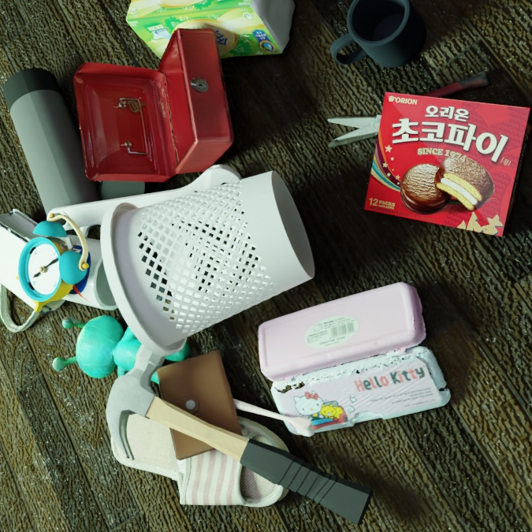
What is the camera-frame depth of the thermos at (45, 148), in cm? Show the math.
Opposite edges: (23, 69), (73, 204)
True span across the line of sight ≈ 21.1 cm
Span in the image = √((73 - 23)² + (204 - 69)²) = 144 px
Focal length ≈ 720 px
Depth = focal length × true span / span in the image = 720 × 21.1 / 144 = 105.5 cm
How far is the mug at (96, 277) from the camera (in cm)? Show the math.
Opposite edges: (90, 238), (90, 306)
True span across the line of sight ≈ 9.5 cm
Span in the image = 306 - 238 = 68 px
Depth = focal length × true span / span in the image = 720 × 9.5 / 68 = 100.6 cm
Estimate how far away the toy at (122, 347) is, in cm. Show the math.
Opposite edges: (62, 325), (189, 350)
True span across the line of sight ≈ 17.6 cm
Span in the image = √((189 - 62)² + (350 - 325)²) = 129 px
Depth = focal length × true span / span in the image = 720 × 17.6 / 129 = 98.2 cm
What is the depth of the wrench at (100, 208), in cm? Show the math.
Opposite edges: (47, 215), (229, 167)
True span across the line of sight ≈ 24.9 cm
Span in the image = √((229 - 47)² + (215 - 167)²) = 188 px
Depth = focal length × true span / span in the image = 720 × 24.9 / 188 = 95.4 cm
